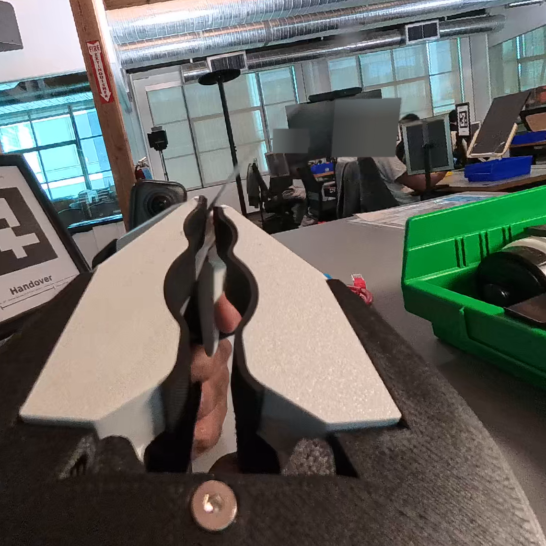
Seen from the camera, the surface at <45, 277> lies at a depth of 603 millimeters.
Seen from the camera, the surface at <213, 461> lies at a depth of 242 millimeters.
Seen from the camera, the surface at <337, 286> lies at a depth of 99 millimeters.
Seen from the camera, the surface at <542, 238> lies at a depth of 321 millimeters.
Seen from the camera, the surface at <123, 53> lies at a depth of 4449 millimeters.
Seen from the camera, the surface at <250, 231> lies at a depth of 114 millimeters.
